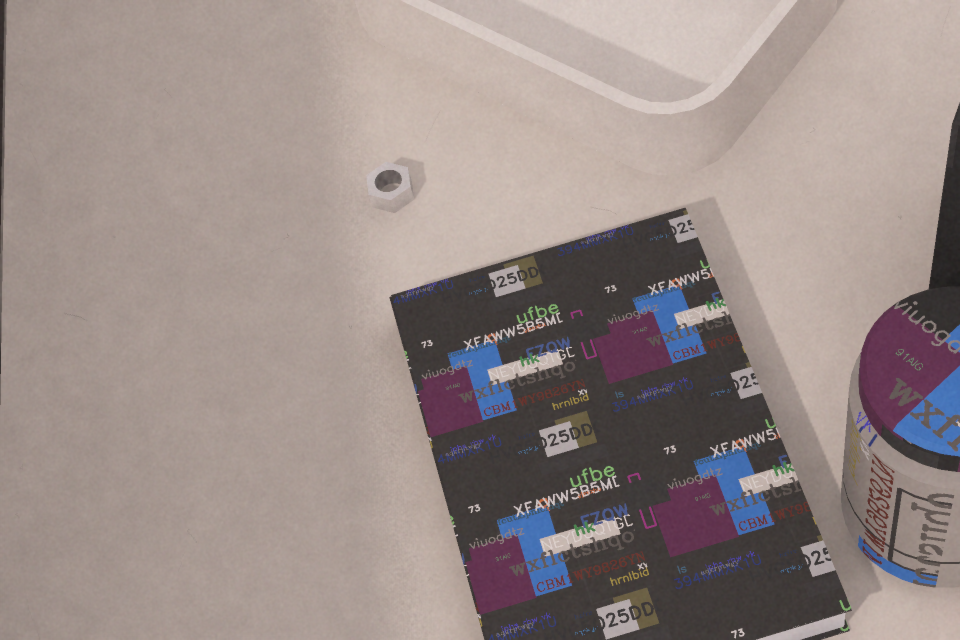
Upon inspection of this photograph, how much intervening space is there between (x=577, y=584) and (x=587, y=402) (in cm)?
7.8

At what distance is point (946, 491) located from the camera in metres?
0.57

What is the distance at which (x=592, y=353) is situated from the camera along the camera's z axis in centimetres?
69.2

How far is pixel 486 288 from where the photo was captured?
2.352 ft

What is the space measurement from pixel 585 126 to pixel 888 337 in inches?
8.93

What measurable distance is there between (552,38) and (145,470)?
279mm

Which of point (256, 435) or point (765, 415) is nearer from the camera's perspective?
point (765, 415)

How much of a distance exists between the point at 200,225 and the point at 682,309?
0.758ft

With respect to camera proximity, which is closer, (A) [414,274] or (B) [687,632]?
(B) [687,632]

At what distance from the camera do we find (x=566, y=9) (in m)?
0.82

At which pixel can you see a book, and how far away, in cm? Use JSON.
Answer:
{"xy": [613, 449], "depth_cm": 66.8}

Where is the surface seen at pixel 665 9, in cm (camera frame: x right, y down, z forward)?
(8.8, -14.7, 80.9)

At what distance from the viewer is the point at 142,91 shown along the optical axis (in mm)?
833

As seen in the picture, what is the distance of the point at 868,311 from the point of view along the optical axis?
2.324ft

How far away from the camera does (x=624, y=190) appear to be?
2.491 ft

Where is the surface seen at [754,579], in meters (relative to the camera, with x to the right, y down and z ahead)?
(0.102, 0.096, 0.631)

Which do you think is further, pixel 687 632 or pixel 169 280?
pixel 169 280

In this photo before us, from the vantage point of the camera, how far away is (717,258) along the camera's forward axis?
0.73 metres
